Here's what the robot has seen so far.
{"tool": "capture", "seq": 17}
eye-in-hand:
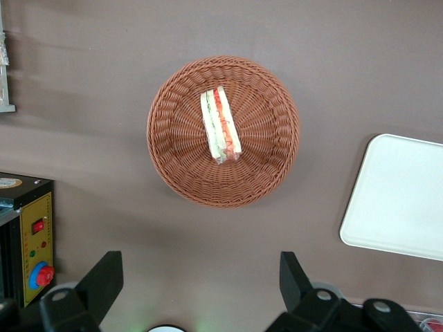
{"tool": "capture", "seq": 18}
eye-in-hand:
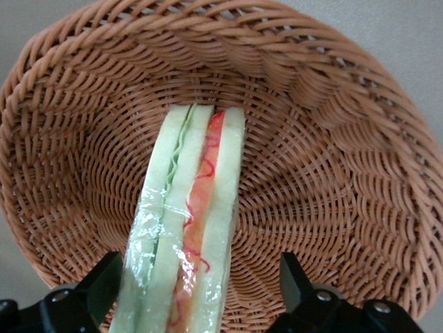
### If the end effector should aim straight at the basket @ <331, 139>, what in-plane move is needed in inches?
3.2 inches right and 2.8 inches up to line up with the basket @ <331, 139>.

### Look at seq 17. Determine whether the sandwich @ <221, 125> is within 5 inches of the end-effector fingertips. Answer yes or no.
no

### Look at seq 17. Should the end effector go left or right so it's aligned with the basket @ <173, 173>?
From what I can see, left.

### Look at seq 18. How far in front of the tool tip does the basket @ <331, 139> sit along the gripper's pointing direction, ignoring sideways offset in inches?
0.6 inches more.

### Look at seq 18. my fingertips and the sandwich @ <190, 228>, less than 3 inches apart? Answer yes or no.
yes

